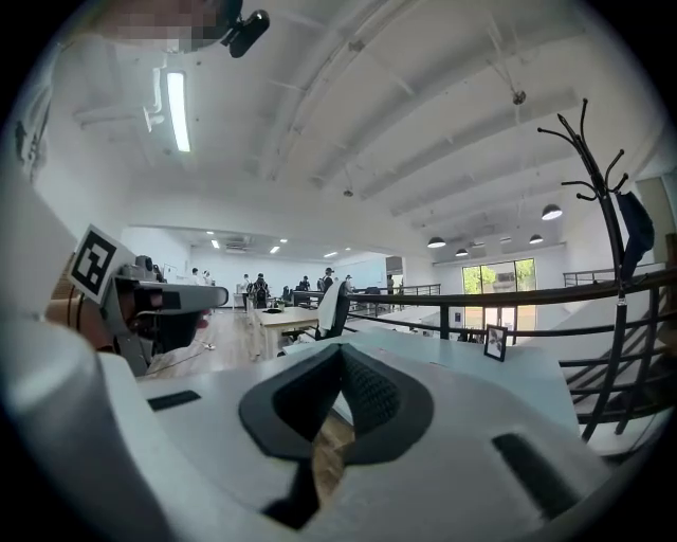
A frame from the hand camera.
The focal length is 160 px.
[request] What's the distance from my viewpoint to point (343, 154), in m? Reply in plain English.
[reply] Looking through the camera, point (343, 154) is about 2.87 metres away.
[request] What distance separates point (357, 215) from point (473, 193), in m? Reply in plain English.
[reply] In the real scene, point (357, 215) and point (473, 193) are separated by 3.47 metres, point to point.
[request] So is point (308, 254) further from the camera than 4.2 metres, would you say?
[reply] yes
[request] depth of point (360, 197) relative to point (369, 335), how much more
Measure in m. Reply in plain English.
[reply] Point (360, 197) sits deeper in the scene than point (369, 335), by 3.34 metres.
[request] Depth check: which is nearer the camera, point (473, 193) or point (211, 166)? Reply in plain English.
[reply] Out of point (473, 193) and point (211, 166), closest to the camera is point (211, 166).
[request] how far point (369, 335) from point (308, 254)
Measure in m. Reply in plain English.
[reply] As the crow flies, point (369, 335) to point (308, 254) is 5.28 metres.
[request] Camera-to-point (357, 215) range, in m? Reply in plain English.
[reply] From the viewpoint of this photo, point (357, 215) is 4.50 metres away.
